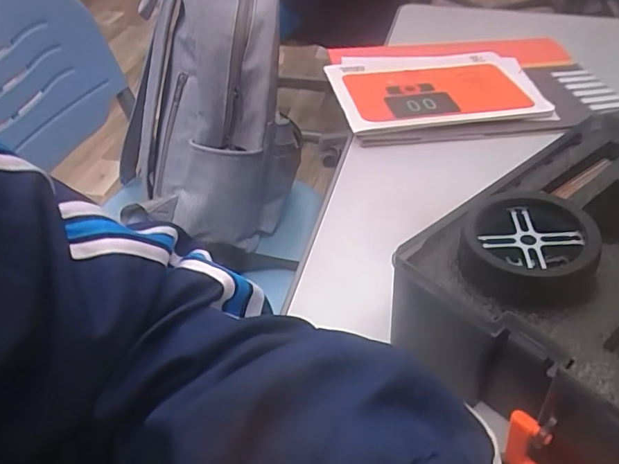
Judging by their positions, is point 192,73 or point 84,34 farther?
point 84,34

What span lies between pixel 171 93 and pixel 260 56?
141 millimetres

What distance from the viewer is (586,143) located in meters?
0.359

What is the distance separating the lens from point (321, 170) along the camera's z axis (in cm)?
150.7

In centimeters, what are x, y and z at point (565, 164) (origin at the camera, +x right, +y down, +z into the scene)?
(17.3, -4.6, 33.9)

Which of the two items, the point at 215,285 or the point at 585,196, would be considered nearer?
the point at 215,285

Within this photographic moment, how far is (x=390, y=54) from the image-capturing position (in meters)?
0.620

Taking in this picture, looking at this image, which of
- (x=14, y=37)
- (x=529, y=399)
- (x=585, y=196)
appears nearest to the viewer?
(x=529, y=399)

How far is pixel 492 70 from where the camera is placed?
55.4 centimetres

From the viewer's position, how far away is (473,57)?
1.959ft

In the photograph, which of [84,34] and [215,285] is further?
[84,34]

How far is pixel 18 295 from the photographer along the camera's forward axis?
0.660 feet

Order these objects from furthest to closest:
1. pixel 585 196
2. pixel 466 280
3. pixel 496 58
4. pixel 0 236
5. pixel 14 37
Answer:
pixel 14 37 → pixel 496 58 → pixel 585 196 → pixel 466 280 → pixel 0 236

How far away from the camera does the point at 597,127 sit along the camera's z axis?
371mm

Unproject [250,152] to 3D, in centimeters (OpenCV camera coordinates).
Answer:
(-7.7, -10.4, 67.1)

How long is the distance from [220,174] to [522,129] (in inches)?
14.27

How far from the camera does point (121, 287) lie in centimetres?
24.6

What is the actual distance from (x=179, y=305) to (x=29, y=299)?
74 mm

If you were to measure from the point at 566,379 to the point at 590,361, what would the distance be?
18 millimetres

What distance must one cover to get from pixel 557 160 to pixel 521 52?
330 millimetres

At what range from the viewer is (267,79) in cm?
62.2

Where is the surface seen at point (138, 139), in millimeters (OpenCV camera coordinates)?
(-262, -142, 787)

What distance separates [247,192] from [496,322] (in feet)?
1.544
